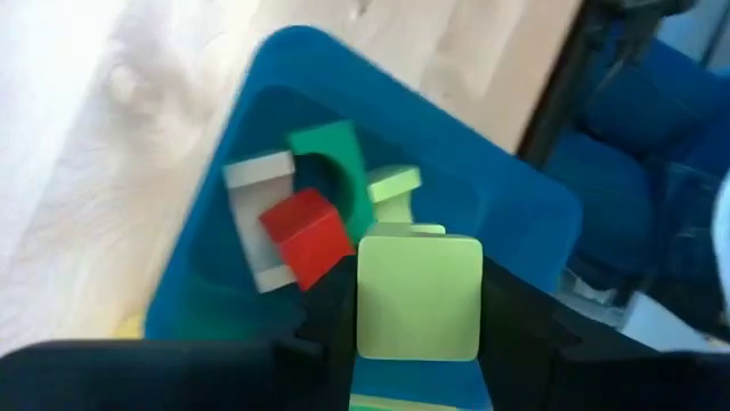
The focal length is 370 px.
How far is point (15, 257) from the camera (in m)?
0.152
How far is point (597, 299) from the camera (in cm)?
85.0
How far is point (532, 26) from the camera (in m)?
0.245
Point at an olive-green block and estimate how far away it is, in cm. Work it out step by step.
Location: (419, 267)
Endpoints: (417, 358), (420, 233)
Apparent size = sqrt((420 - 417)^2 + (358 - 233)^2) = 125 px
Physical size: about 3.0 cm
Depth = focal length * physical size / apparent size = 370 * 3.0 / 125 = 8.9 cm
